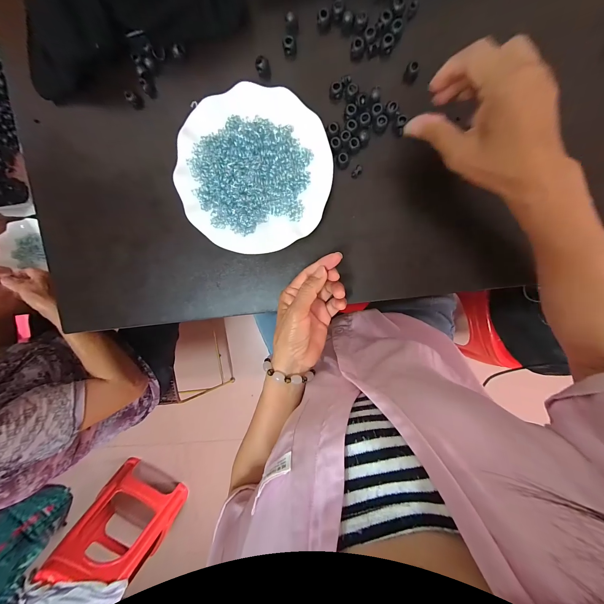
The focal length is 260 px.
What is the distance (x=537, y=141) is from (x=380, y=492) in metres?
0.299

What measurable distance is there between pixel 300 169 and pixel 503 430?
0.334 m

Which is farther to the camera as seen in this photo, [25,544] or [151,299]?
[25,544]

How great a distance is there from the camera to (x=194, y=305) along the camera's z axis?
359mm

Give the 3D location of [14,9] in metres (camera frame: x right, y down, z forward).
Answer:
(-0.358, -0.366, 0.325)

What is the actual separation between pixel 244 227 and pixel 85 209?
213 mm

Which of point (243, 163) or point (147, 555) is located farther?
point (147, 555)

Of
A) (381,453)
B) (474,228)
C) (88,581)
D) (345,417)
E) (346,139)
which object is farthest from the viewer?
(88,581)

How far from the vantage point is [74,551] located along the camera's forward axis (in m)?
0.880

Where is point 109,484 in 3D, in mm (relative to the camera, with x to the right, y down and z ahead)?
(-815, 773, 1105)

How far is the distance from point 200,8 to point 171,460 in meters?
1.475

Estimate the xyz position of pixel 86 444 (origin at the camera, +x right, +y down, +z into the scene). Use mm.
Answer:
(-476, 315, 576)

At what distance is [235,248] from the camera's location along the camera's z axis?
0.324 meters

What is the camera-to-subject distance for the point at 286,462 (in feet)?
0.730

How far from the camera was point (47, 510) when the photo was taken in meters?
1.135

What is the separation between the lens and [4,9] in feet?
1.068

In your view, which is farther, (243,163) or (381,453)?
(243,163)

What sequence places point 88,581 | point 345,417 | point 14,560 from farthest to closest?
1. point 14,560
2. point 88,581
3. point 345,417

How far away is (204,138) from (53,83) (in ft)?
0.668

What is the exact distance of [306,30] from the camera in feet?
1.015

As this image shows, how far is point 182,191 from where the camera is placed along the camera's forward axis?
1.046 feet

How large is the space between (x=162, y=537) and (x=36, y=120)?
57.35 inches

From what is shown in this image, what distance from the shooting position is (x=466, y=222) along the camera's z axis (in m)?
0.344
